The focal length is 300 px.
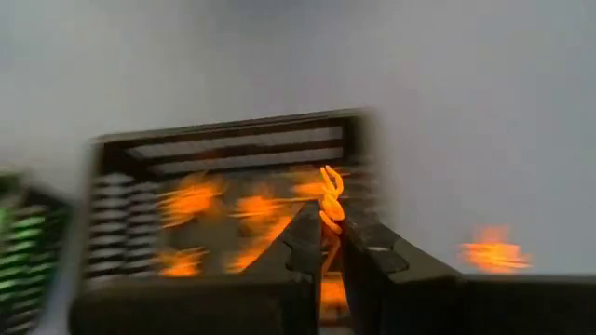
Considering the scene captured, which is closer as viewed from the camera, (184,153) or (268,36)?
(184,153)

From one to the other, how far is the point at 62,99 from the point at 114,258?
150 millimetres

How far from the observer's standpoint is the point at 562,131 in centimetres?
18.7

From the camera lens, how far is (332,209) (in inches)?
3.86

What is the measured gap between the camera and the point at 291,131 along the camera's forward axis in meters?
0.161

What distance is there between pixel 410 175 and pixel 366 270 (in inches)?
5.24

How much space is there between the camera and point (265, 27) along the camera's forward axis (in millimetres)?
231

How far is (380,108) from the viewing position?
204mm

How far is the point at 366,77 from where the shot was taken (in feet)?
0.693

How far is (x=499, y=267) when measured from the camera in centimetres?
17.2

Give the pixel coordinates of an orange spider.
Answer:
(330,197)

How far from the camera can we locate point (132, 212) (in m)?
0.185

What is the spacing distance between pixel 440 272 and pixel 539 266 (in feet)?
0.532

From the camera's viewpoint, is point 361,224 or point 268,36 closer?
point 361,224

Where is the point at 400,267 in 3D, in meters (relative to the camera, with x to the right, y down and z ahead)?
(0.021, 0.020, 0.061)

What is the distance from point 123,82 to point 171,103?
0.155 ft

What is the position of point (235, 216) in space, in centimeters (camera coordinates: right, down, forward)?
(-4.0, 3.1, 19.3)

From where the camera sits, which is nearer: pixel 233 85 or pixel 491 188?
pixel 491 188
